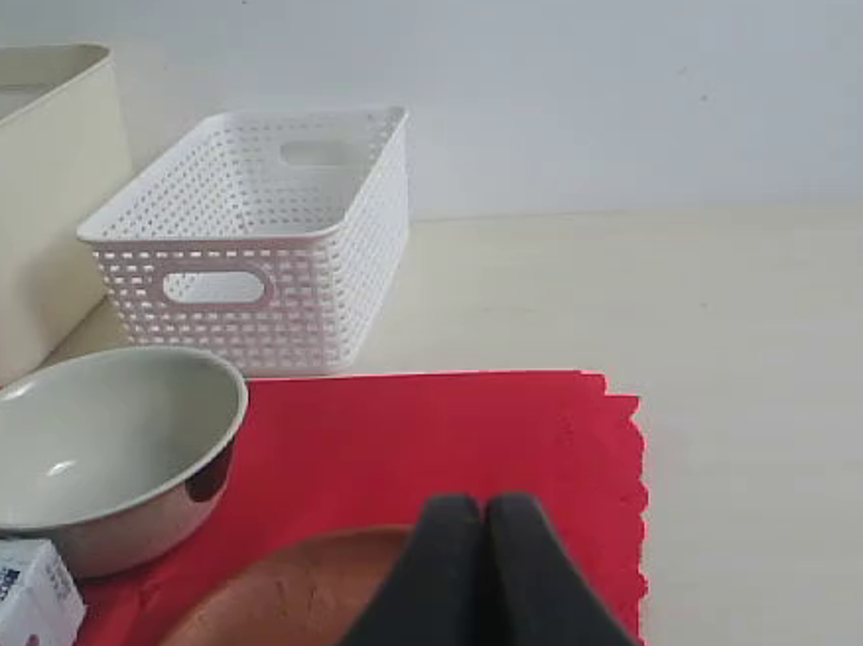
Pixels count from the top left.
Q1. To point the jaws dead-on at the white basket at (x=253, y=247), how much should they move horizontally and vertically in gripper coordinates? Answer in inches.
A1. Left 4.3 in and down 3.0 in

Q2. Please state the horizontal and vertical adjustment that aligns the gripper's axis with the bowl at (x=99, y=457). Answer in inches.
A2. Left 6.8 in and down 6.2 in

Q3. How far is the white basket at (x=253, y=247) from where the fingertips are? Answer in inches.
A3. ~15.6 in

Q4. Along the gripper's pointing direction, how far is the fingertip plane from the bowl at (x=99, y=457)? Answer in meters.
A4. ~0.303 m

